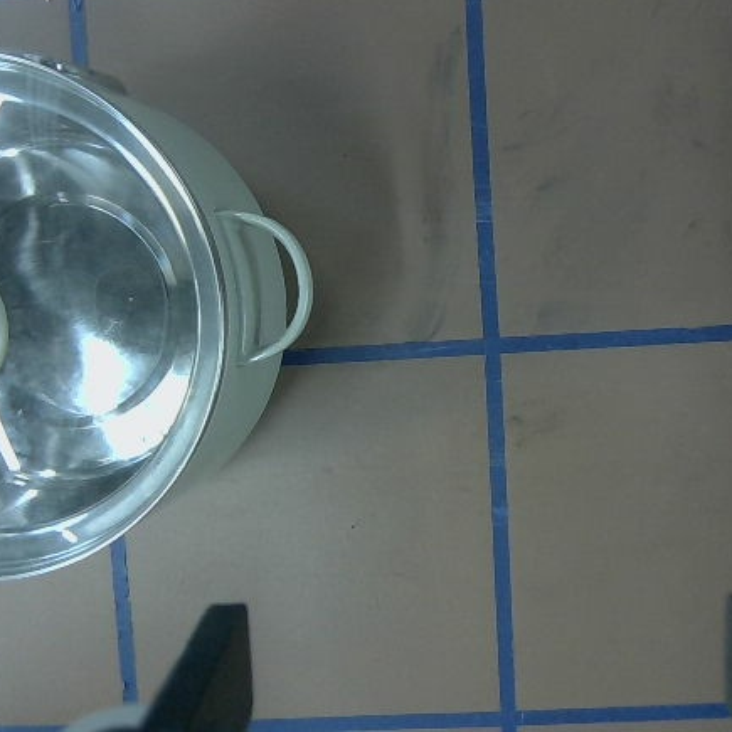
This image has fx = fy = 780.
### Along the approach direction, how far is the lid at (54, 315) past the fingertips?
About 10.6 in.

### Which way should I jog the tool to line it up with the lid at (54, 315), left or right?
Left.

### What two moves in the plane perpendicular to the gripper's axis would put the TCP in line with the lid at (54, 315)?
8.4 in left; 1.6 in up.

